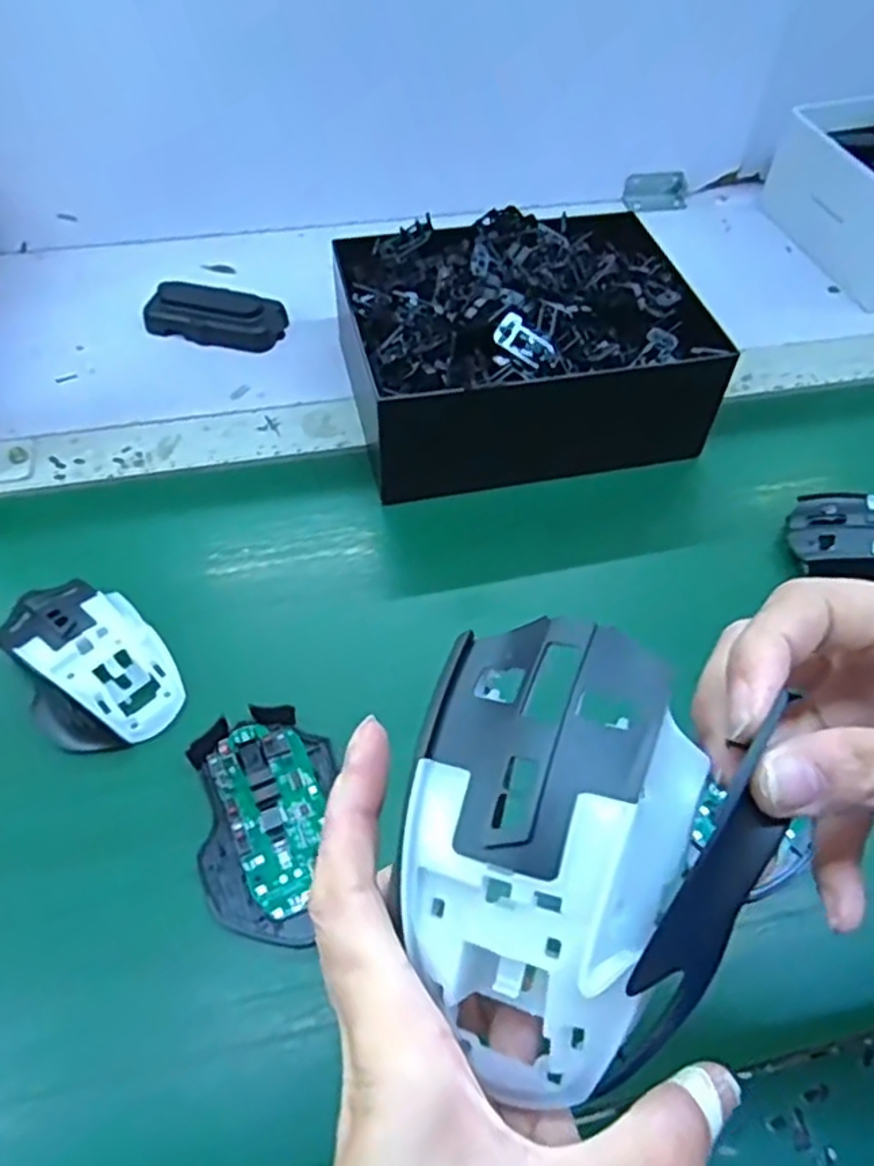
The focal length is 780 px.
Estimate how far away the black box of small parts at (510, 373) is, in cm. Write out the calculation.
Edges: (354, 401), (735, 345)
Physical size ≈ 27.0 cm
Size in the image = √((735 - 354)² + (401 - 345)²) = 385 px
Depth = focal length × physical size / size in the image = 780 × 27.0 / 385 = 54.7 cm
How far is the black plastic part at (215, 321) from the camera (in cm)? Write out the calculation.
Edges: (144, 307), (287, 328)
Physical size ≈ 11.5 cm
Size in the image = √((287 - 144)² + (328 - 307)²) = 145 px
Depth = focal length × physical size / size in the image = 780 × 11.5 / 145 = 61.9 cm
